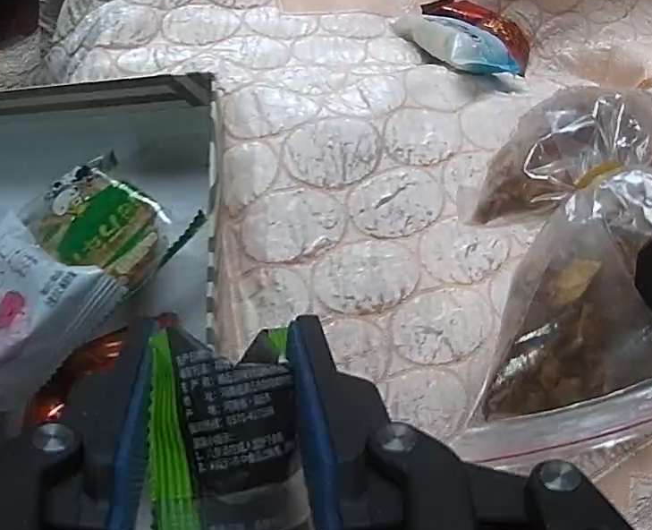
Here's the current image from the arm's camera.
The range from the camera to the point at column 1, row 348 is 5.6 inches.
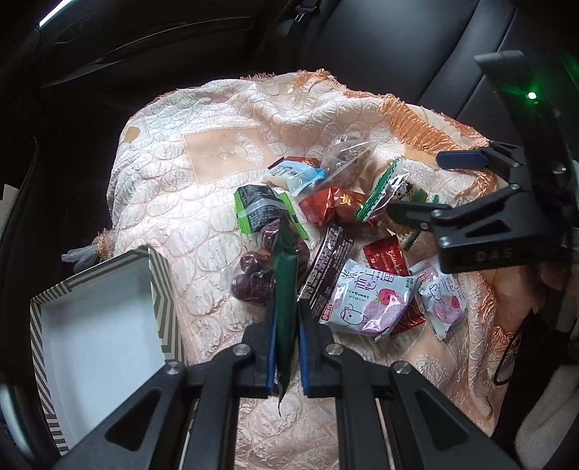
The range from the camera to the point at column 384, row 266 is 7.1 inches.
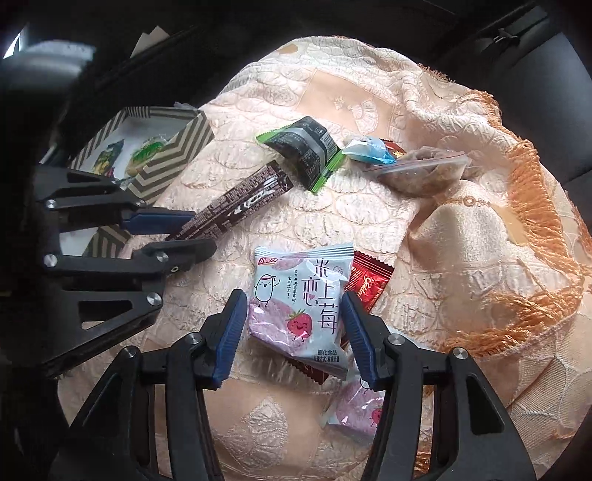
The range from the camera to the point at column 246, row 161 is 7.5 inches.
